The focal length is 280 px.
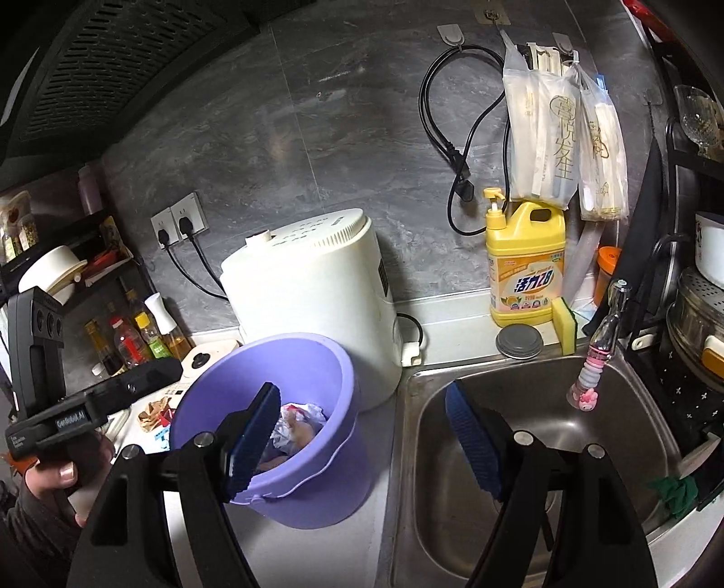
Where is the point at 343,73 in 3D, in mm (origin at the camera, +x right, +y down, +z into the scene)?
(-31, -394, 338)

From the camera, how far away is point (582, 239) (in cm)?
37.4

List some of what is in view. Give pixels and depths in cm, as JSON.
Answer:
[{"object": "sink", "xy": [469, 520], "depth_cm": 25.6}]

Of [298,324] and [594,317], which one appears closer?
[298,324]

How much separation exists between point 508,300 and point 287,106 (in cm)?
51.0

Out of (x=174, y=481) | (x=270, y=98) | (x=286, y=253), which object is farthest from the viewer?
(x=270, y=98)

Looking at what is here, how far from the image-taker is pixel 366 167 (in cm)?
42.5

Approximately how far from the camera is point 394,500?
25.5cm

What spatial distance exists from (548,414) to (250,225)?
677 millimetres

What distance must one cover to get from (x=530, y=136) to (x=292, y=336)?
17.00 inches

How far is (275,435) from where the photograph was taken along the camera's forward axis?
0.940ft

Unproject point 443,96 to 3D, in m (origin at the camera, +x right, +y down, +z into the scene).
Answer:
(0.133, -0.346, 0.338)

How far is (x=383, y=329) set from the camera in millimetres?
362

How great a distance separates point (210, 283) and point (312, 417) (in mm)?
454

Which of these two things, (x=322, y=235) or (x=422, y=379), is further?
(x=422, y=379)

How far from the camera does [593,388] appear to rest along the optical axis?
23.7cm

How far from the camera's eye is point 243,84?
35.4cm

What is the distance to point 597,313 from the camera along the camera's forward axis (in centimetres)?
37.2
